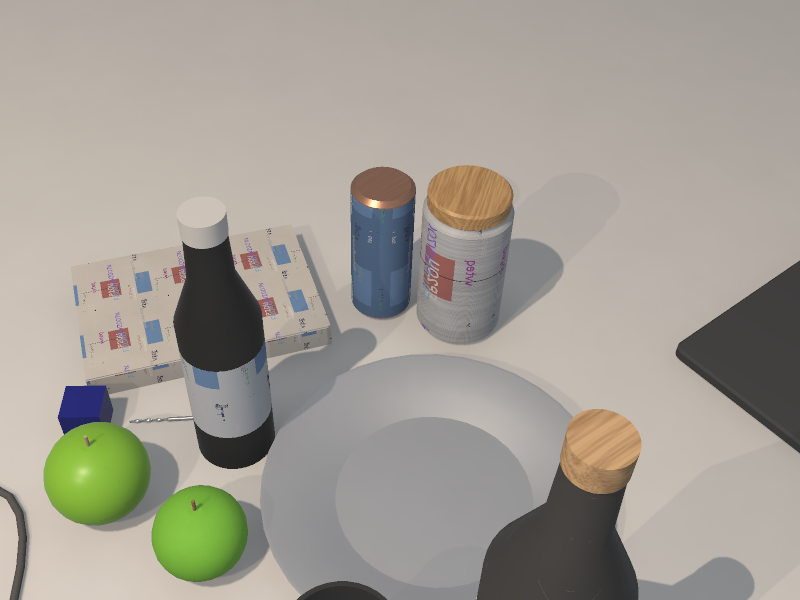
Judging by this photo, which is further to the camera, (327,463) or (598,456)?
(327,463)

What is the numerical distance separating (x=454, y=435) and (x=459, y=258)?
0.460 feet

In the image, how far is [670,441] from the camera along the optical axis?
74.6cm

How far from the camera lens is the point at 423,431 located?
0.740 m

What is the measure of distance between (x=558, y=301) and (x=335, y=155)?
0.302 meters

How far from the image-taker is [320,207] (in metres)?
0.937

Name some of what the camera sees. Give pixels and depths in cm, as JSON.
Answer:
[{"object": "bottle", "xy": [221, 343], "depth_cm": 61.6}, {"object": "book", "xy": [149, 293], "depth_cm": 81.3}]

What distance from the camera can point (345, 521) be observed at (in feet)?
2.234

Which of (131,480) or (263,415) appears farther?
(263,415)

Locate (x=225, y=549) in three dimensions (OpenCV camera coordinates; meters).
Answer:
(-0.116, 0.166, 0.618)

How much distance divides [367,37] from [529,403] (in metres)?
0.610

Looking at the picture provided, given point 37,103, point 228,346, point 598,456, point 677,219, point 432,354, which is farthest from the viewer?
point 37,103

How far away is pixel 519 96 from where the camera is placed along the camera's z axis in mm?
1090

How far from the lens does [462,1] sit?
1247 millimetres

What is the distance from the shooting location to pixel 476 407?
0.753 meters

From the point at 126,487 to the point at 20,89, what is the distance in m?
0.614

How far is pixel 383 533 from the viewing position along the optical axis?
675 mm

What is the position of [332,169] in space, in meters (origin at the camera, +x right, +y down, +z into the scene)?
(-0.071, -0.137, 0.981)
